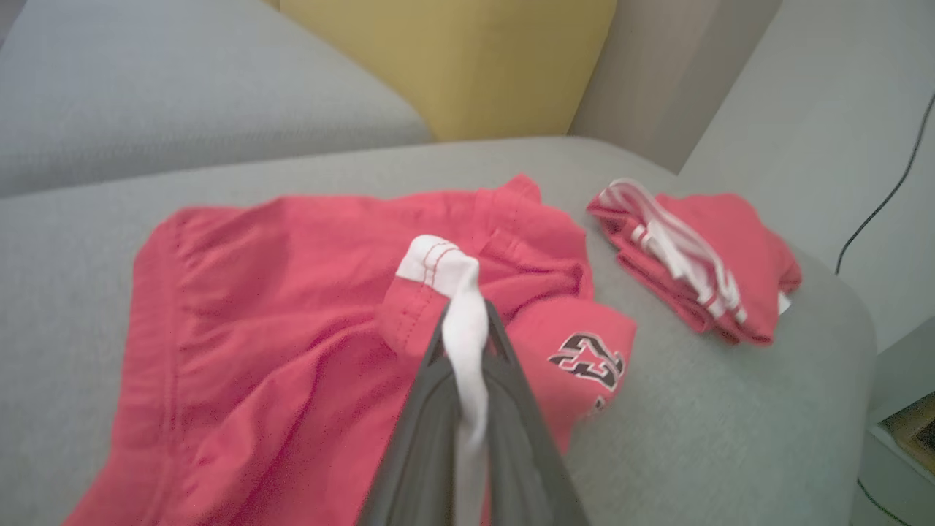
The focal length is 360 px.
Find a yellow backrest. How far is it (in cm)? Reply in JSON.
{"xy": [488, 61], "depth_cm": 55.7}
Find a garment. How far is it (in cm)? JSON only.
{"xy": [703, 253], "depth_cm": 25.2}
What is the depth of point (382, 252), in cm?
19.4
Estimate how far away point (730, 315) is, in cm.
23.2
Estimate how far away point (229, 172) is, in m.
0.285
